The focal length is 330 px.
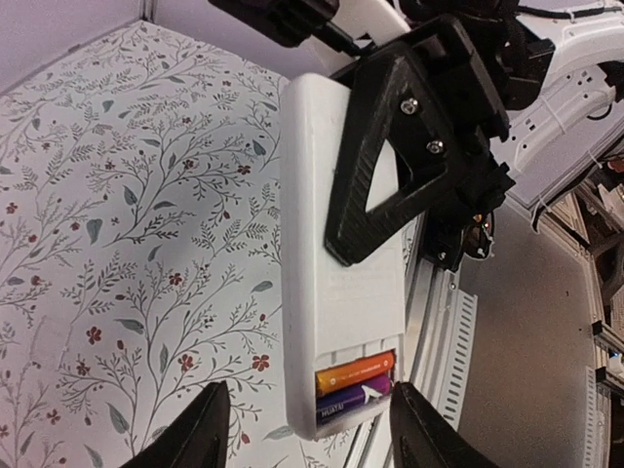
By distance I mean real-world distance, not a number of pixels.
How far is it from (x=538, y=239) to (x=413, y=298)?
0.411 m

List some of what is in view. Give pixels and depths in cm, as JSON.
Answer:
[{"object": "remote control", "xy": [331, 312], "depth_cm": 10.3}]

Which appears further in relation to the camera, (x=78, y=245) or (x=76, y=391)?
(x=78, y=245)

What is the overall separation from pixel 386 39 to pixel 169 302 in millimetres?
298

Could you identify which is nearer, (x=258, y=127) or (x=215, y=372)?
(x=215, y=372)

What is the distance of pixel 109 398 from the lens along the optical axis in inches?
9.43

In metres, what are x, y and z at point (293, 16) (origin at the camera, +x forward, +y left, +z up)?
(0.122, 0.007, 0.091)

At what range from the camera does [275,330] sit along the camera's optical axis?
0.333 metres

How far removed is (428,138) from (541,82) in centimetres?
16.1

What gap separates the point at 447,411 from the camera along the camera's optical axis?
0.334 m

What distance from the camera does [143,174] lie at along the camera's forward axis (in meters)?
0.382

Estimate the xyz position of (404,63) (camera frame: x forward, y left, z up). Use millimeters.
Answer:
(112, -36, 63)

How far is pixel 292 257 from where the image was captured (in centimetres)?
10.3

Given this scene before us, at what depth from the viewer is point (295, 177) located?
104 mm

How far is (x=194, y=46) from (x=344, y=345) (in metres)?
0.671

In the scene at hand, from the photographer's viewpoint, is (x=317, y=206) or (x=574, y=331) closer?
(x=317, y=206)

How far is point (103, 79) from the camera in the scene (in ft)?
1.479

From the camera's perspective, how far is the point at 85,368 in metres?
0.245
